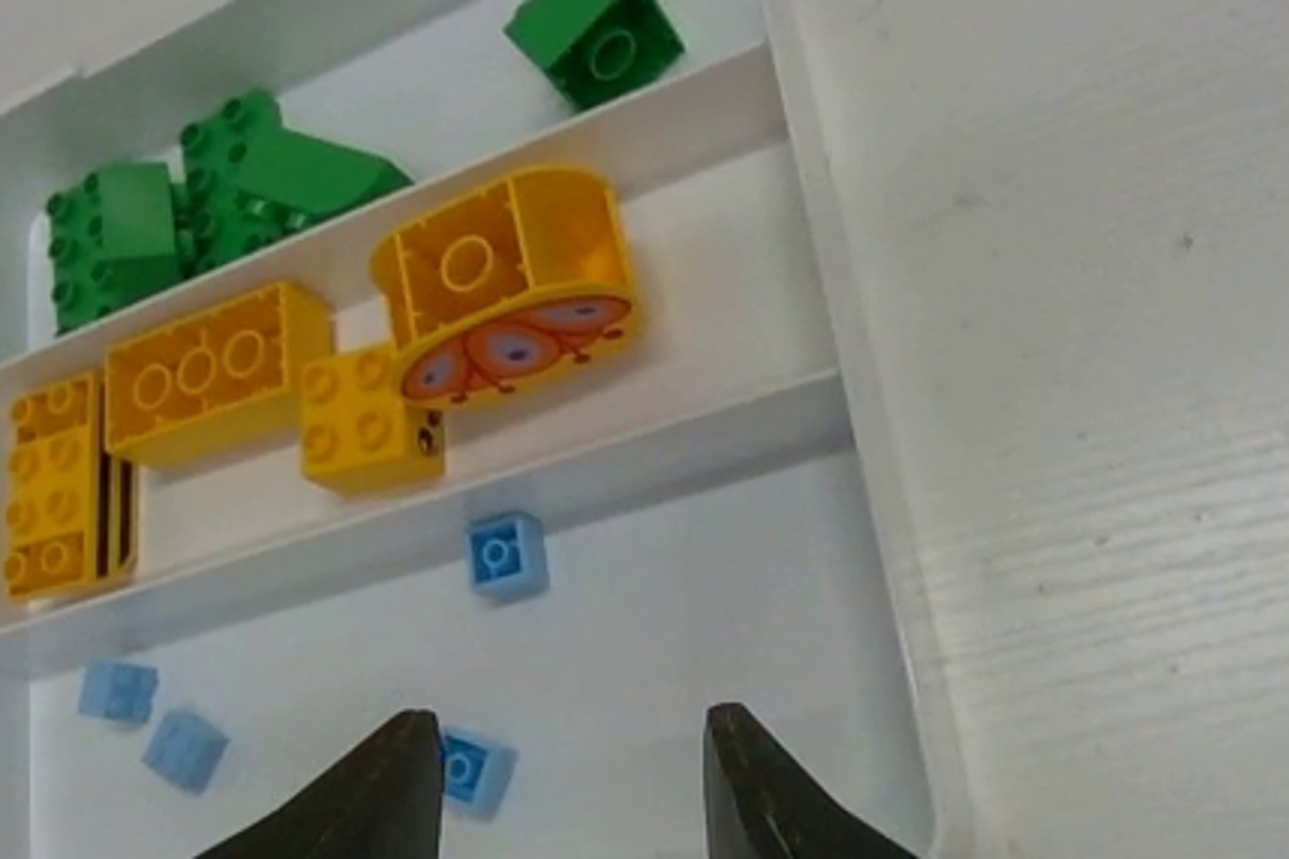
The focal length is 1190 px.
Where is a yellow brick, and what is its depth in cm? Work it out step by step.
Location: (362, 437)
Endpoints: (372, 346), (372, 491)
Span in the image = 491 - 346 = 145 px
Physical span ≈ 3.6 cm
Distance from the camera = focal length * physical span / span in the image = 1190 * 3.6 / 145 = 29.5 cm
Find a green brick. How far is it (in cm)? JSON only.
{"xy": [596, 31], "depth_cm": 28.2}
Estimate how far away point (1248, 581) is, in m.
0.224
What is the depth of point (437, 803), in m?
0.141
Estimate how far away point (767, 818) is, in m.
0.103
